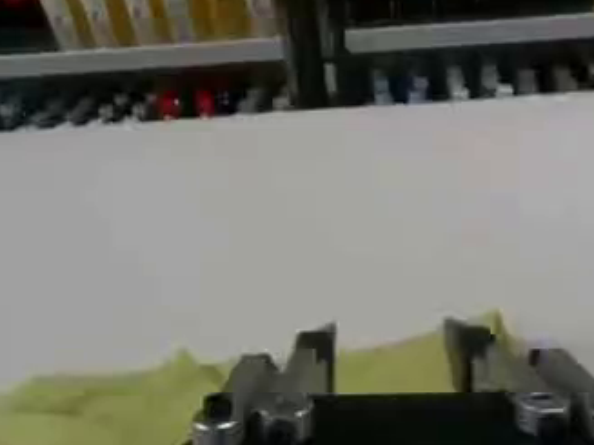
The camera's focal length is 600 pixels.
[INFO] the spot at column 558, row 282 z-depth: 0.34 metres
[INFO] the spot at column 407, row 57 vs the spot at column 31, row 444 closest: The spot at column 31, row 444
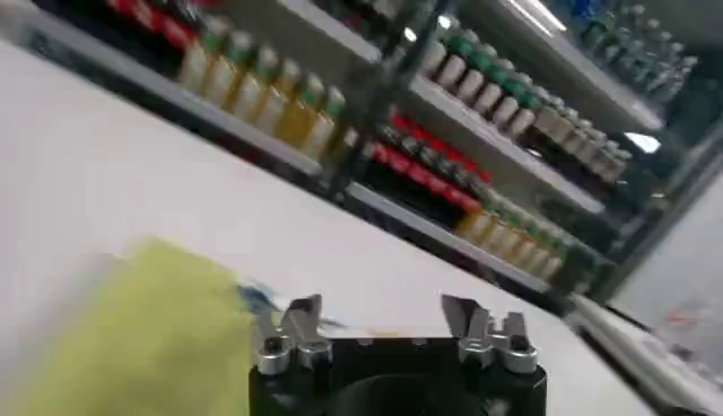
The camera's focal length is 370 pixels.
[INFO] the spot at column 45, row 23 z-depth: 0.84 metres
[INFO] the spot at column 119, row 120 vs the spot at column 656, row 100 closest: The spot at column 119, row 120
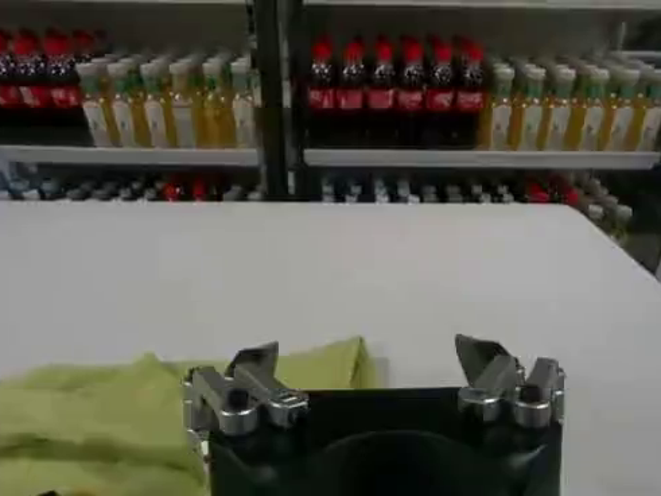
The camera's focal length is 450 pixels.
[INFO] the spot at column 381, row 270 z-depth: 0.48 metres
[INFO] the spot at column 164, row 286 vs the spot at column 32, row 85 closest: The spot at column 164, row 286
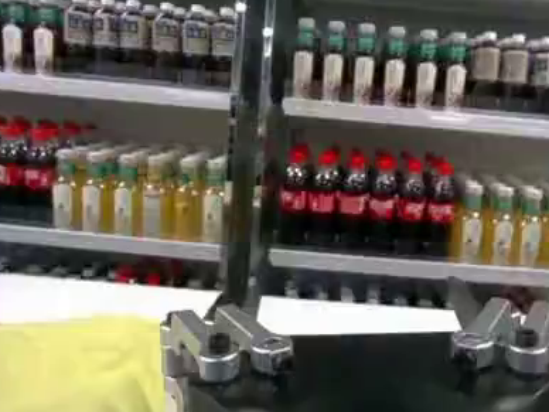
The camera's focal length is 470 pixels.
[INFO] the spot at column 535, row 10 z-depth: 1.15 metres
